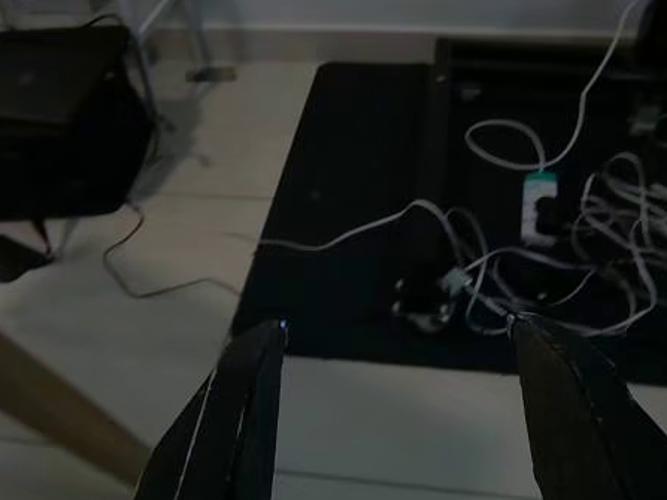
Give the depth of the spot at pixel column 149, row 297 relative to the camera. (in centimeters) Number only.

101.3

Which is closer: the spot at pixel column 155, row 172, the spot at pixel column 594, row 315?

spot at pixel column 594, row 315

Can you tell me which is farther away, the spot at pixel column 409, row 342 or the spot at pixel column 564, row 442?

spot at pixel column 409, row 342

The spot at pixel column 608, row 308: more than 120 centimetres from the lens or not? Return a boolean.

False

Does the gap between the lens and the spot at pixel column 258, row 378 exceed 20 centimetres? Return a boolean.

False

Tell me the distance between the spot at pixel column 564, row 442 and the spot at pixel column 258, row 378. (in centimeters) Number only.

4.5

